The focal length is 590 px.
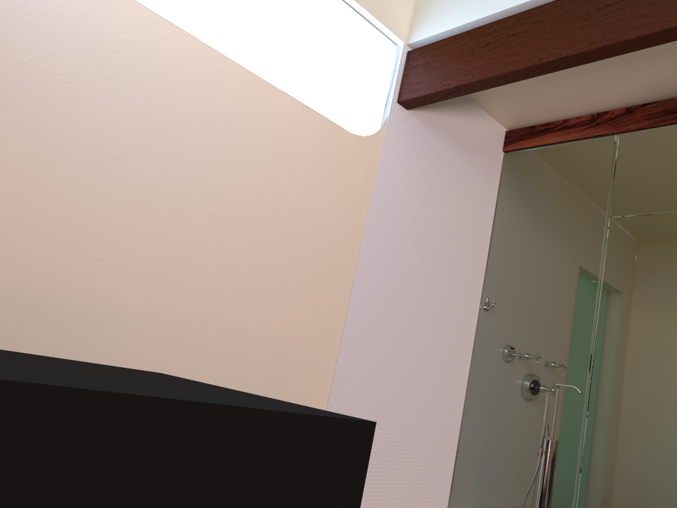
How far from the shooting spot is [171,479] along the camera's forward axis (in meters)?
0.79

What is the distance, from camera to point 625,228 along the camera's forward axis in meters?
2.96

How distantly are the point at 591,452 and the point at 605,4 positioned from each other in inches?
77.1

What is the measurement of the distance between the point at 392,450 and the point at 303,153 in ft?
4.87

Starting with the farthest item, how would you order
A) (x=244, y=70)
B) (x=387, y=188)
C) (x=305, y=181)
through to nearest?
(x=387, y=188), (x=305, y=181), (x=244, y=70)

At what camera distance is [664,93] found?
9.82ft

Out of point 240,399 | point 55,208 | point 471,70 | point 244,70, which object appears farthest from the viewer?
point 471,70

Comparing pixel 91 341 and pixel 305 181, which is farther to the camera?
pixel 305 181

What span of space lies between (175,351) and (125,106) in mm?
833

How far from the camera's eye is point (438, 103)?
10.3ft

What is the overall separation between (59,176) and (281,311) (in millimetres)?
962

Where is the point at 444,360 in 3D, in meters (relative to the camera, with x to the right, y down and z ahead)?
(0.57, 0.45, 3.16)

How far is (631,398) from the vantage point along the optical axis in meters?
2.71

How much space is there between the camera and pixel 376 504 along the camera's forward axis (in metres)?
2.80

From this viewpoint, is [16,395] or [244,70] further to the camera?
[244,70]

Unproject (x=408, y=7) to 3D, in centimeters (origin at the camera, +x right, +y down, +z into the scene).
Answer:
(36, -139, 301)

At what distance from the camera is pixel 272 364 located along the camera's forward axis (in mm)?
2329

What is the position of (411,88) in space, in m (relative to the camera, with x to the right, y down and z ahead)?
(0.36, -0.92, 2.86)

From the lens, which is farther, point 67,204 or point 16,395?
point 67,204

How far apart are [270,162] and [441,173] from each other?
1167 millimetres

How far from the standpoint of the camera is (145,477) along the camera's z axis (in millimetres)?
764

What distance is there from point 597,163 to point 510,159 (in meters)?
0.55

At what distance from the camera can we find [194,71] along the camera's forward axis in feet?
6.89
